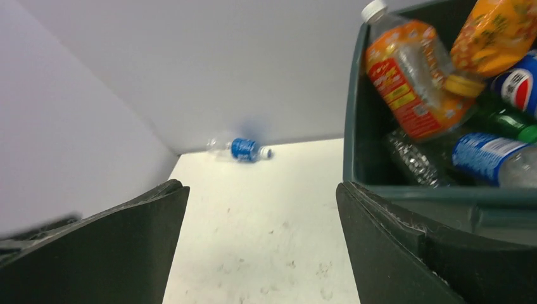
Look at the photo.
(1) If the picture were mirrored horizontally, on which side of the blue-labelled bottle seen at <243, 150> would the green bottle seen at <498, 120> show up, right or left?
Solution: left
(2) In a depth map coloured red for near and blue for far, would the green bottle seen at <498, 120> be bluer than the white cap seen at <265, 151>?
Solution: no
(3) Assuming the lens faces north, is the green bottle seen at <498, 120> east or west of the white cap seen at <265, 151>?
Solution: east
